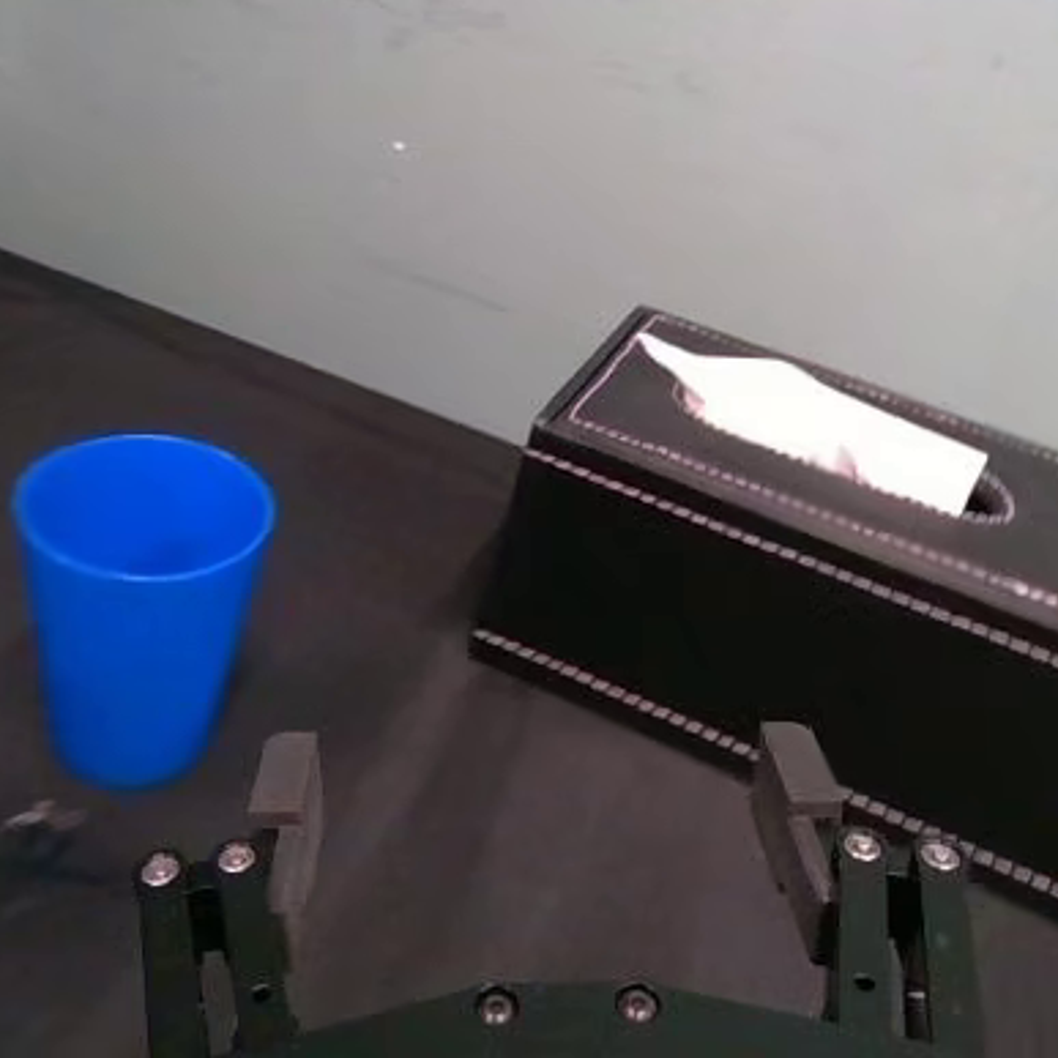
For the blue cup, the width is 0.054 m.
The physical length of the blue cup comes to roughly 0.094 m.
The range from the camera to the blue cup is 0.312 m.
